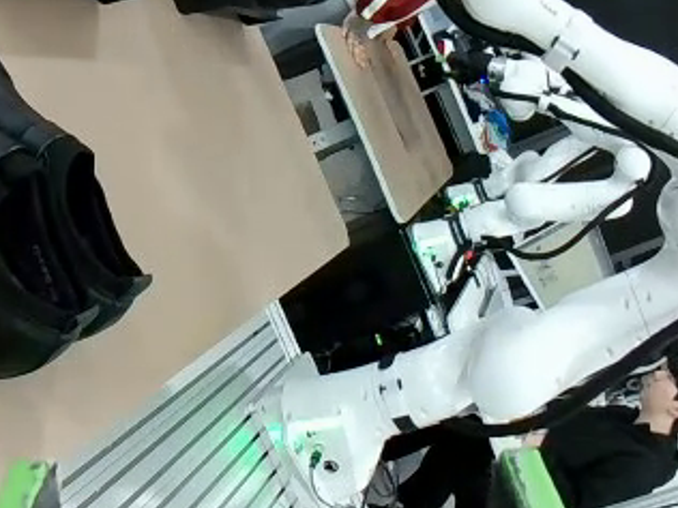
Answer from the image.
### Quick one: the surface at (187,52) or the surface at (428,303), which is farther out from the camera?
The surface at (428,303)

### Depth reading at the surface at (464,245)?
Around 232.1cm

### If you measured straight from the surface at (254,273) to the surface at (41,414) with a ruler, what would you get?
Around 42.2cm

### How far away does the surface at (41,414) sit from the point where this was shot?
Around 51.4cm

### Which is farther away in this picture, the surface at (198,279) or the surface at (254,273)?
The surface at (254,273)

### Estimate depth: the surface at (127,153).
Around 74.9cm

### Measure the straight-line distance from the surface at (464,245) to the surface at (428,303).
Around 27.7cm

